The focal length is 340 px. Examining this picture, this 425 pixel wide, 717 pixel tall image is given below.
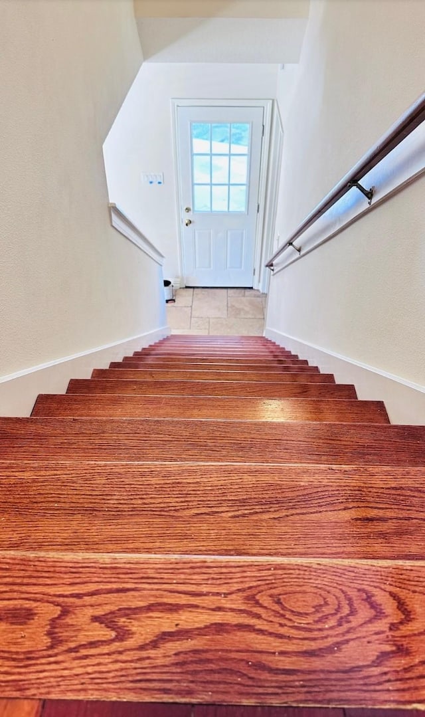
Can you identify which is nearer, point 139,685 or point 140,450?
point 139,685

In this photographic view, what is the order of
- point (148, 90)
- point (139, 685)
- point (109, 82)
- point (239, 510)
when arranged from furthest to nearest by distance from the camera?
point (148, 90), point (109, 82), point (239, 510), point (139, 685)

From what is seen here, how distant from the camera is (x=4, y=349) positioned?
1.02m

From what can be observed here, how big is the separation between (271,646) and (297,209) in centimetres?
300

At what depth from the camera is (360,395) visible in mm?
1352

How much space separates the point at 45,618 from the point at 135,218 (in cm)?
497

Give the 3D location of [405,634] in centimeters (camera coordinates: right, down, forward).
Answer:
(25, 36, 44)

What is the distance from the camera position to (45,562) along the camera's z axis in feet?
1.66

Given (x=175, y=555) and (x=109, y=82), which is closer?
(x=175, y=555)

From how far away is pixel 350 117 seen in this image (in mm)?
1599

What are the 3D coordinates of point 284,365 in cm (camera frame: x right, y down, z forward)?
(41, 4, 195)

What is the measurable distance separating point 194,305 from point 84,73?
3.30 m

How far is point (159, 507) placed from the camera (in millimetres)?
644

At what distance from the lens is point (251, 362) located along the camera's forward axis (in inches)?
82.4

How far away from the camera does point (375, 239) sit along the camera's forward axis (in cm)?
127

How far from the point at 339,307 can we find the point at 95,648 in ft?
5.14

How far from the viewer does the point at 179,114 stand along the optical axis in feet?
13.2

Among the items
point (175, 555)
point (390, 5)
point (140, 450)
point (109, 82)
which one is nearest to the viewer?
point (175, 555)

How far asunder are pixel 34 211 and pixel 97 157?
73 centimetres

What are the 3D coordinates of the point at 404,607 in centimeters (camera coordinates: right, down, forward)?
(27, 35, 47)

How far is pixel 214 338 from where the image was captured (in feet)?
11.7

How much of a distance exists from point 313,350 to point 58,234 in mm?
1477

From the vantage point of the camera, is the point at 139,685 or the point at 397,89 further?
the point at 397,89
